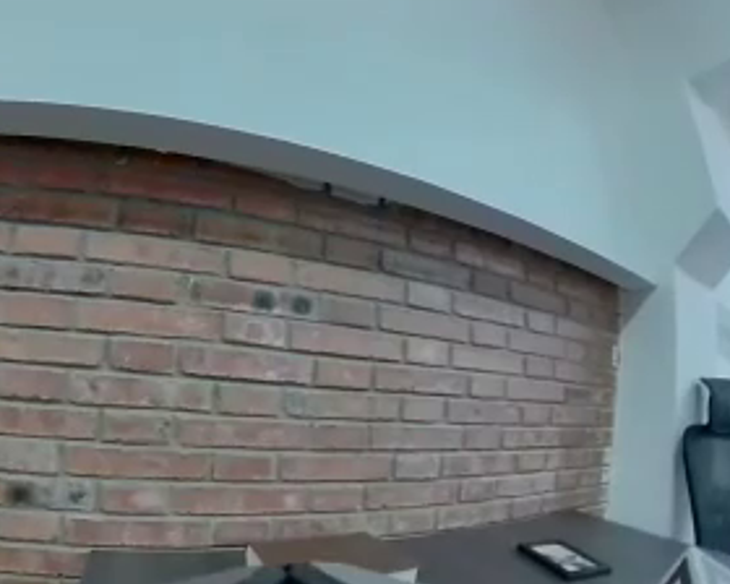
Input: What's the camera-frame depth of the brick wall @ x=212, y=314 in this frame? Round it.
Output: It's 60 centimetres away.
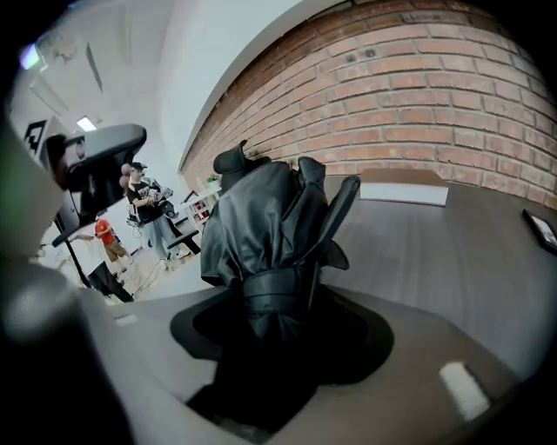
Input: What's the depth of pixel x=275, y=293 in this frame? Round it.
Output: It's 8 centimetres away.
